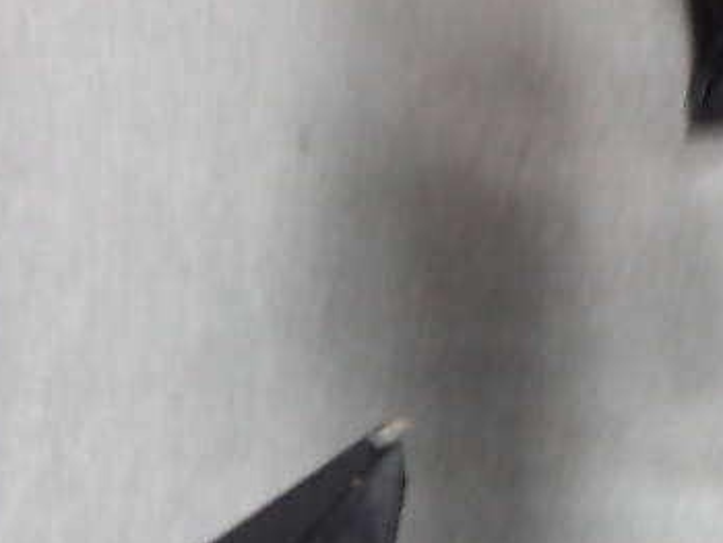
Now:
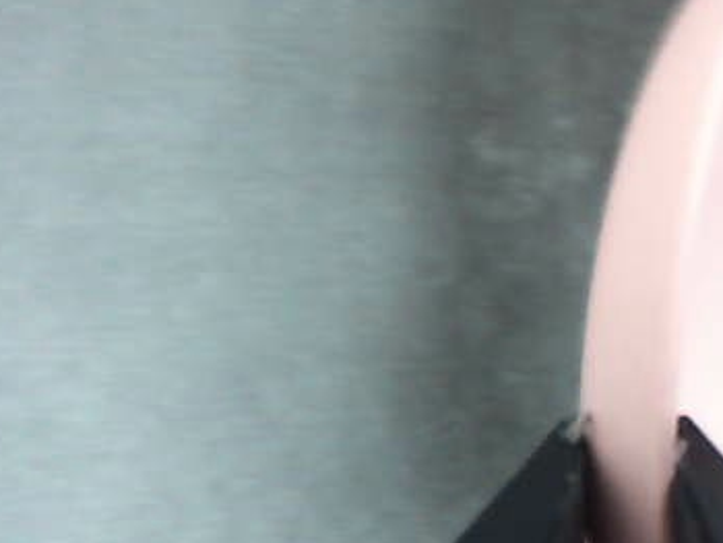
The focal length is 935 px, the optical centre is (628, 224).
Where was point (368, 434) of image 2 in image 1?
[467, 45]
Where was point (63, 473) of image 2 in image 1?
[232, 64]
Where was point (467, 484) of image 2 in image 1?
[546, 82]
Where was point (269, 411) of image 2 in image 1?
[390, 27]
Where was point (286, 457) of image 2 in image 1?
[405, 58]
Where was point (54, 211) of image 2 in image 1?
out of view
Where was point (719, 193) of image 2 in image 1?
out of view
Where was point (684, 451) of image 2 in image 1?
on the gripper
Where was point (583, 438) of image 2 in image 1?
on the gripper
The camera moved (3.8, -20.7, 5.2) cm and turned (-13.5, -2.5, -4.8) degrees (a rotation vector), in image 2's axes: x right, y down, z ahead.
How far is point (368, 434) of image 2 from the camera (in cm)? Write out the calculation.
Same point in image 1: (467, 45)
Lens distortion: small
Corrected for the turn = (467, 45) rotated by (13.5, 2.5, 4.8) degrees = (524, -209)
Shift in y = -209 − 434 = -643 px
Pixels from centre = -209 − 224 = -433 px
Depth = (focal length × move down − pixels from centre × move ahead) ÷ shift = (935 × (-20.7) − (-433) × 5.2) ÷ (-643) = (-19354.5 − (-2251.6)) ÷ (-643) = -17102.9 ÷ (-643) = 26.6 cm
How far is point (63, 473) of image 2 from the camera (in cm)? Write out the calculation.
Same point in image 1: (232, 64)
Lens distortion: small
Corrected for the turn = (232, 64) rotated by (13.5, 2.5, 4.8) degrees = (277, -206)
Shift in y = -206 − 473 = -679 px
Pixels from centre = -206 − 224 = -430 px
Depth = (focal length × move down − pixels from centre × move ahead) ÷ shift = (935 × (-20.7) − (-430) × 5.2) ÷ (-679) = (-19354.5 − (-2236)) ÷ (-679) = -17118.5 ÷ (-679) = 25.2 cm
